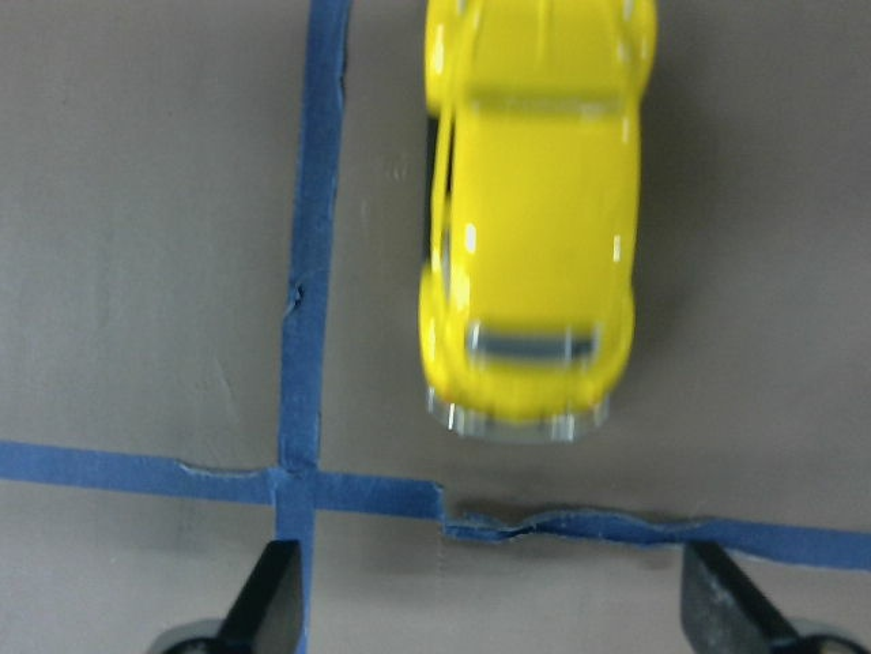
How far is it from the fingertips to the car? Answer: 8.8 cm
